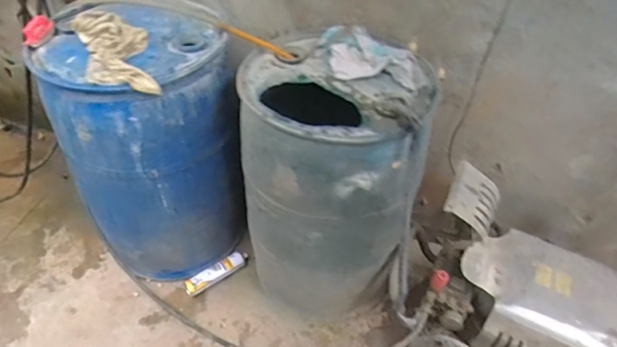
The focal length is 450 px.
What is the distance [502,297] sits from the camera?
1310 mm

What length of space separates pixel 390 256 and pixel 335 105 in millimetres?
564

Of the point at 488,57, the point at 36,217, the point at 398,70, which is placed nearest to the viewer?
the point at 398,70

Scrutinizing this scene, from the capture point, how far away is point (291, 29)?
159.0cm

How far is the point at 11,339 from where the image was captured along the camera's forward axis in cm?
152.2

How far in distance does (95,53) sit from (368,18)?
86.2 cm

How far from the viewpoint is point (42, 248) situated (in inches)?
70.92

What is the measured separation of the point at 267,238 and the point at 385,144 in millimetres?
524

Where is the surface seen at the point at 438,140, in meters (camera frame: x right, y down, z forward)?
(0.486, -0.124, 1.686)

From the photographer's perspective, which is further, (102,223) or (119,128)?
(102,223)

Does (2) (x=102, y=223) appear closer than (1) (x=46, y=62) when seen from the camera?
No

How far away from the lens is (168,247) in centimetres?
157.2

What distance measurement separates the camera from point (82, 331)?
1.572m

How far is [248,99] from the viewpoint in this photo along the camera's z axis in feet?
3.816

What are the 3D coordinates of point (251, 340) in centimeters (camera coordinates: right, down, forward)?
(-20.2, 59.1, 159.1)

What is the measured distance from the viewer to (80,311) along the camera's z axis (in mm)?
1623

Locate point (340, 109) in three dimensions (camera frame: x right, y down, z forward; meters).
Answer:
(0.088, -0.175, 1.227)

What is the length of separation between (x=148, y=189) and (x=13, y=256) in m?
0.816

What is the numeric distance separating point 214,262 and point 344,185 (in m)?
0.779

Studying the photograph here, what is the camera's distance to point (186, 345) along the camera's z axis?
5.078 ft

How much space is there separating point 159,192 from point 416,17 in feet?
3.284

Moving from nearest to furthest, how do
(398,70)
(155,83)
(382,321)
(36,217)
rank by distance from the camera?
(155,83), (398,70), (382,321), (36,217)

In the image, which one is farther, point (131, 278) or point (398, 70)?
point (131, 278)
